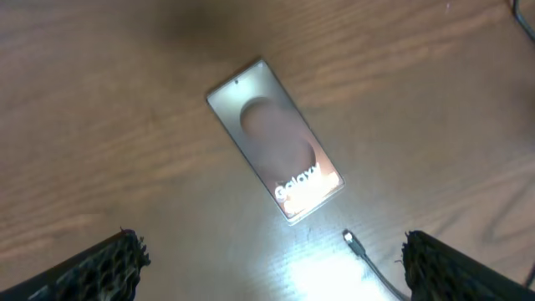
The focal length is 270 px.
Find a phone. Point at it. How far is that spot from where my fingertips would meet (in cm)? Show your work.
Where the fingertips would meet: pixel (266, 247), depth ≈ 9.5 cm
Phone: pixel (252, 104), depth ≈ 29.4 cm
Forward = object depth - fingertip depth = 29.4 - 9.5 = 19.9 cm
Right of the fingertips ≈ -1.8 cm
Down from the fingertips ≈ -8.4 cm
Straight-line distance = √(forward² + right² + down²) = √(19.9² + (-1.8)² + (-8.4)²) = 21.7 cm
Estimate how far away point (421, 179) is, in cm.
31.1
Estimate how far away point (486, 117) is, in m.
0.31
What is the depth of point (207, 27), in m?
0.29
